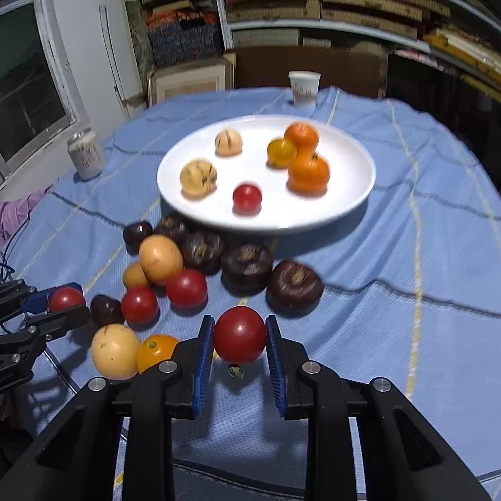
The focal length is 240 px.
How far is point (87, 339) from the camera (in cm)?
17.5
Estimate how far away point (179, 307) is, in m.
0.177
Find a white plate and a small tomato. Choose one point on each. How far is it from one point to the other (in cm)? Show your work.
White plate: pixel (347, 153), depth: about 26.7 cm
Small tomato: pixel (247, 196), depth: about 21.9 cm
Gap across the image: about 15.7 cm
Depth gap = 26.7 - 21.9 = 4.8 cm
Total distance = sqrt(gap across the image^2 + depth gap^2) = sqrt(15.7^2 + 4.8^2) = 16.4 cm
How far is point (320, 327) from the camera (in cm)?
16.4
